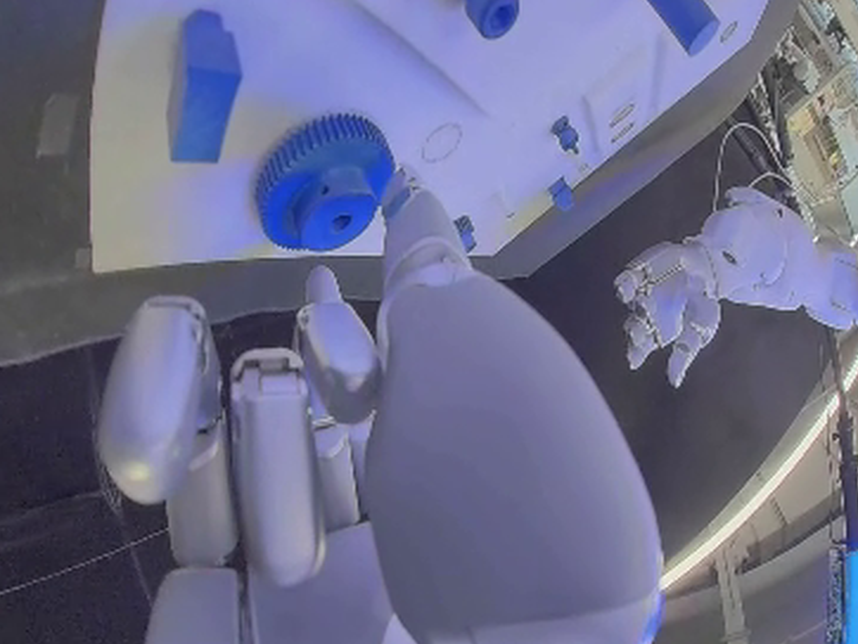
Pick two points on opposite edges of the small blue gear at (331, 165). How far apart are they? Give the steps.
Real span ≈ 5.2 cm
Edge pixels: (290, 248), (356, 117)
Apparent span = √((356 − 290)² + (248 − 117)²) = 147 px
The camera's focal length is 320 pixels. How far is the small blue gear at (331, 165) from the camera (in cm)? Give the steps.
Distance from the camera = focal length × real span ÷ apparent span = 320 × 5.2 ÷ 147 = 11.3 cm
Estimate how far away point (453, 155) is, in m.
0.17
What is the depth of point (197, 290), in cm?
15.4
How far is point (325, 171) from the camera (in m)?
0.11
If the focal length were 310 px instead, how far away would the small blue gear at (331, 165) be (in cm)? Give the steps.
Distance from the camera = focal length × real span ÷ apparent span = 310 × 5.2 ÷ 147 = 11.0 cm
